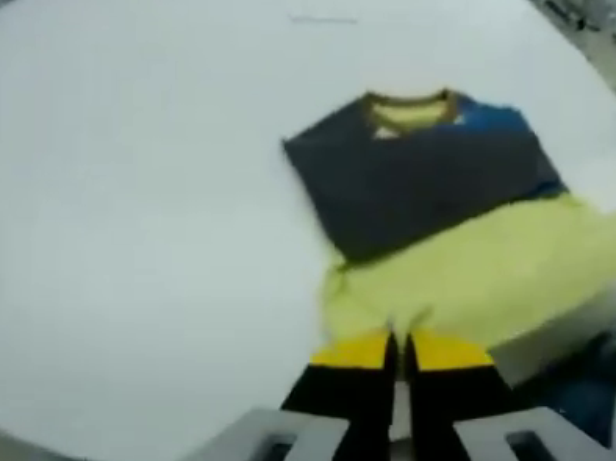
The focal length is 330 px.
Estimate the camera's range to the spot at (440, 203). 0.320m
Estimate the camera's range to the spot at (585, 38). 2.262m
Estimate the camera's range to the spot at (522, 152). 0.353m
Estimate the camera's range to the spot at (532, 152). 0.354m
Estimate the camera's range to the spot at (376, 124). 0.366m
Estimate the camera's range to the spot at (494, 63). 0.467m
